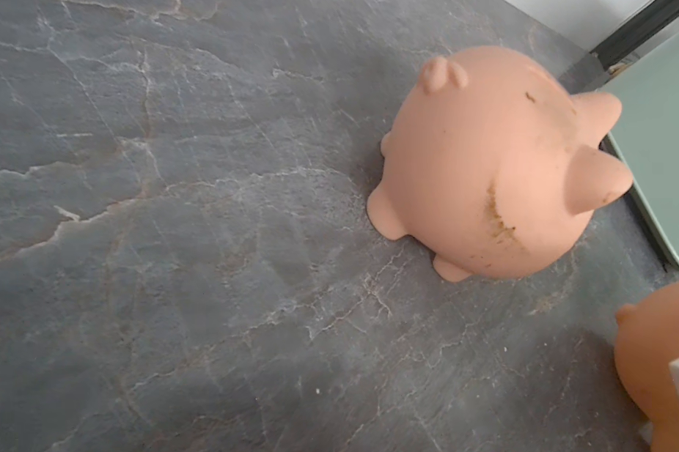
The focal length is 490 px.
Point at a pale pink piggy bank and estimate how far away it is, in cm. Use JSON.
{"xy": [498, 181], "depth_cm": 21.9}
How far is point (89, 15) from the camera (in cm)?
19.9
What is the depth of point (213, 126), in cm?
21.9
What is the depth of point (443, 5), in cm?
43.3
